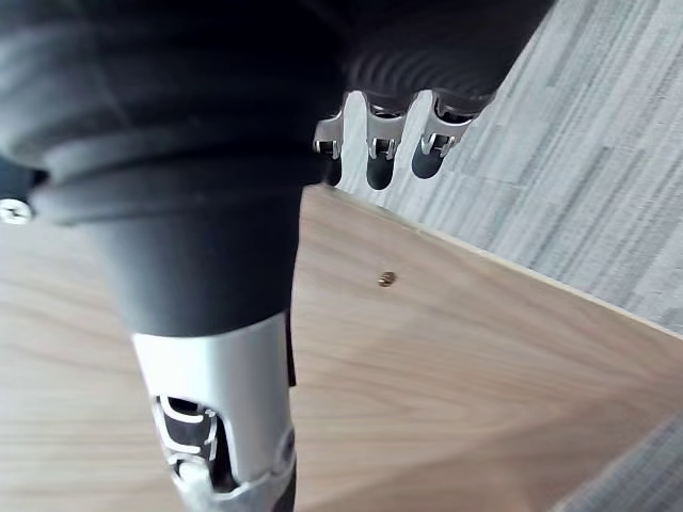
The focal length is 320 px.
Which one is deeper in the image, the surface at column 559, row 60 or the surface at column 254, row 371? The surface at column 559, row 60
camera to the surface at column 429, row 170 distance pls About 166 mm
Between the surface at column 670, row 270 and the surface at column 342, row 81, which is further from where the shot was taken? The surface at column 670, row 270
